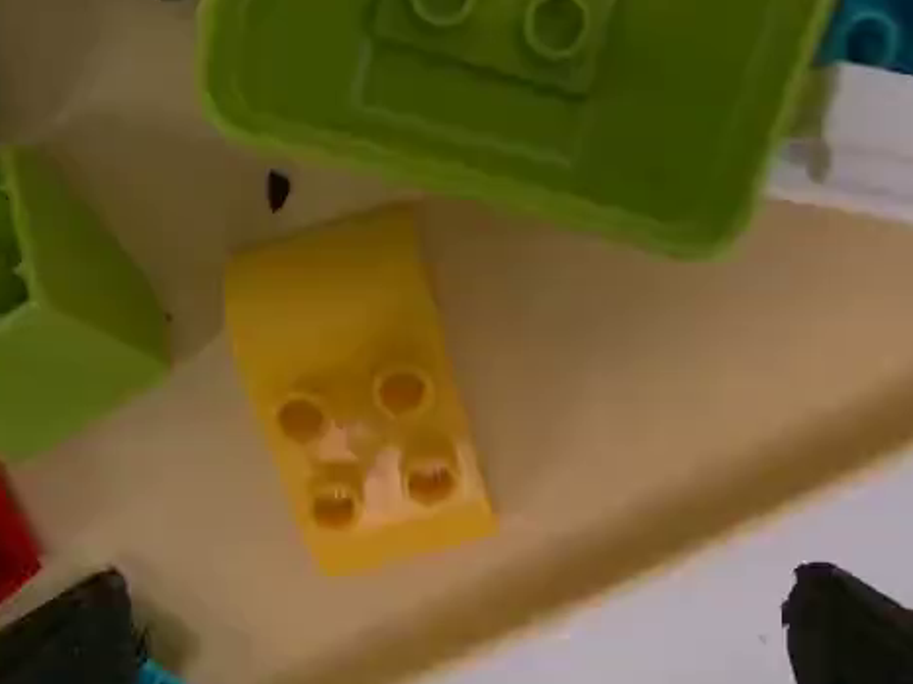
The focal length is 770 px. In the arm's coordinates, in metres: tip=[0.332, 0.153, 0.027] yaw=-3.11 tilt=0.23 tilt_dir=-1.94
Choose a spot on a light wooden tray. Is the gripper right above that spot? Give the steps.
Light wooden tray: at (663, 387)
Where the gripper would land: (446, 491)
Offset right in the picture ≈ 0.043 m
Offset up in the picture ≈ 0.011 m
Picture right, in the arm's axes = (cos(yaw), sin(yaw)) = (cos(-3.11), sin(-3.11)) = (-1.000, -0.032)
Picture up, in the arm's axes = (-sin(yaw), cos(yaw)) = (0.032, -1.000)
Move = offset right · picture right + offset up · picture up = 0.043 · (-1.000, -0.032) + 0.011 · (0.032, -1.000) = (-0.043, -0.012) m
Goal = tip + move = (0.332, 0.153) + (-0.043, -0.012) = (0.289, 0.141) m
Length of the move = √((-0.043)² + (-0.012)²) = 0.045 m
Lined up (within 0.02 m)? 0.045 ≥ 0.02, so no
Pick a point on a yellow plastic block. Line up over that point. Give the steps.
Yellow plastic block: at (365, 394)
Where the gripper would land: (446, 491)
Offset right in the picture ≈ -0.012 m
Offset up in the picture ≈ 0.017 m
Picture right, in the arm's axes = (cos(yaw), sin(yaw)) = (cos(-3.11), sin(-3.11)) = (-1.000, -0.032)
Picture up, in the arm's axes = (-sin(yaw), cos(yaw)) = (0.032, -1.000)
Move = offset right · picture right + offset up · picture up = -0.012 · (-1.000, -0.032) + 0.017 · (0.032, -1.000) = (0.013, -0.017) m
Goal = tip + move = (0.332, 0.153) + (0.013, -0.017) = (0.345, 0.136) m
Length of the move = √(0.013² + (-0.017)²) = 0.021 m
Lined up before moving (within 0.02 m)? 0.021 ≥ 0.02, so no
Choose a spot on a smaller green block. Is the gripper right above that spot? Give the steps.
Smaller green block: at (44, 296)
Where the gripper would land: (446, 491)
Offset right in the picture ≈ -0.054 m
Offset up in the picture ≈ 0.037 m
Picture right, in the arm's axes = (cos(yaw), sin(yaw)) = (cos(-3.11), sin(-3.11)) = (-1.000, -0.032)
Picture up, in the arm's axes = (-sin(yaw), cos(yaw)) = (0.032, -1.000)
Move = offset right · picture right + offset up · picture up = -0.054 · (-1.000, -0.032) + 0.037 · (0.032, -1.000) = (0.055, -0.035) m
Goal = tip + move = (0.332, 0.153) + (0.055, -0.035) = (0.387, 0.118) m
Length of the move = √(0.055² + (-0.035)²) = 0.065 m
Lined up (within 0.02 m)? 0.065 ≥ 0.02, so no
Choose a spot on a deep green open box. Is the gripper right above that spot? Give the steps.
Deep green open box: at (543, 32)
Where the gripper would land: (446, 491)
Offset right in the picture ≈ 0.014 m
Offset up in the picture ≈ 0.072 m
Picture right, in the arm's axes = (cos(yaw), sin(yaw)) = (cos(-3.11), sin(-3.11)) = (-1.000, -0.032)
Picture up, in the arm's axes = (-sin(yaw), cos(yaw)) = (0.032, -1.000)
Move = offset right · picture right + offset up · picture up = 0.014 · (-1.000, -0.032) + 0.072 · (0.032, -1.000) = (-0.012, -0.072) m
Goal = tip + move = (0.332, 0.153) + (-0.012, -0.072) = (0.320, 0.081) m
Length of the move = √((-0.012)² + (-0.072)²) = 0.073 m
Lined up (within 0.02 m)? 0.073 ≥ 0.02, so no
